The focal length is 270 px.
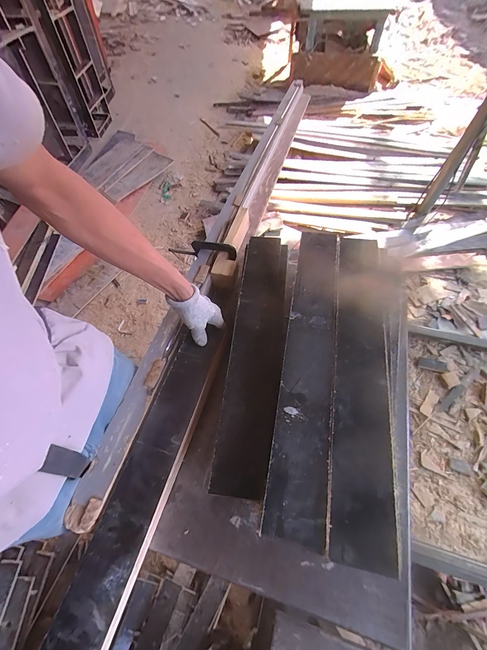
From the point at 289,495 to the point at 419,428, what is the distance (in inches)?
16.18

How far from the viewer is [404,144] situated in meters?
2.049

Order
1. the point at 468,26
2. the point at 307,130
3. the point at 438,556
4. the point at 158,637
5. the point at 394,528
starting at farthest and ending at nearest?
the point at 307,130 > the point at 468,26 > the point at 158,637 > the point at 438,556 > the point at 394,528

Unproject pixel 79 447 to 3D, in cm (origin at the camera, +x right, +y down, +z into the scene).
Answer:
(-22.9, 17.1, 38.4)

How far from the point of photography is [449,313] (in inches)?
54.33

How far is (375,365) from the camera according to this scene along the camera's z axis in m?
0.445

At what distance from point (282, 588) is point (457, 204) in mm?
2182

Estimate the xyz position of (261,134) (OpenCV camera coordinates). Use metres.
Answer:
(0.141, -1.482, 2.137)

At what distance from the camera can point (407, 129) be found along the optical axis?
216.1 cm

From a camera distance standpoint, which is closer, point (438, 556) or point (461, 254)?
point (438, 556)

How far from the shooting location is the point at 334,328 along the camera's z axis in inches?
19.56

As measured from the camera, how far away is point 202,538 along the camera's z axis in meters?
0.474

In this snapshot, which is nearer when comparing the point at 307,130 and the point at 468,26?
the point at 468,26

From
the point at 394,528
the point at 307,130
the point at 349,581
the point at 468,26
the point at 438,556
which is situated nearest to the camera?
the point at 394,528

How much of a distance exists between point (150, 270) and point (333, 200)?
181.5 centimetres

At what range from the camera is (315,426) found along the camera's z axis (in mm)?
411

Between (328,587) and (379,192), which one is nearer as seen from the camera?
(328,587)

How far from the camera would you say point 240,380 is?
0.512 m

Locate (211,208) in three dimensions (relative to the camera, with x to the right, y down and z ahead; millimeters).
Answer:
(-239, -875, 2067)

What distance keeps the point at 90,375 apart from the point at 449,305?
5.306 feet

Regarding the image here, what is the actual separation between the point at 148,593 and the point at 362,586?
788 millimetres

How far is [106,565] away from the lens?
0.425 m

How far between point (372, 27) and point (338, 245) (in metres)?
2.254
